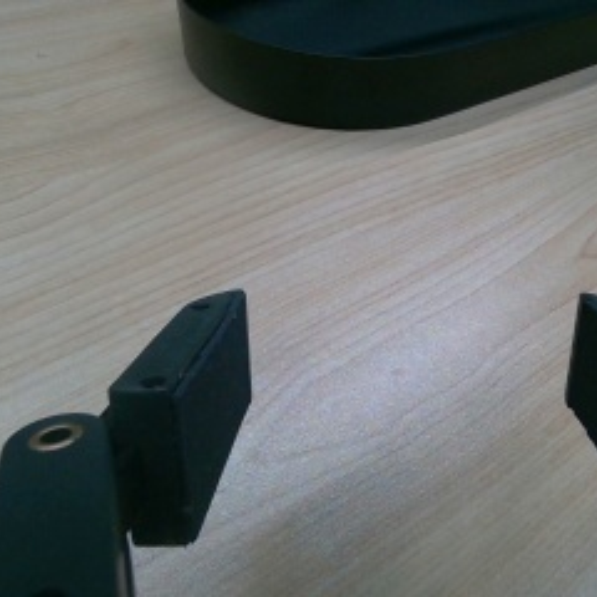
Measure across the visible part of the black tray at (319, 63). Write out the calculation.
Physical size ≈ 19.6 cm
Edge pixels: (190, 64), (588, 64)
Apparent size = 588 − 190 = 398 px
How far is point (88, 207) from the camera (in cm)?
18.2
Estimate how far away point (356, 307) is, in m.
0.163
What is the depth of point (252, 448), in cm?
13.2
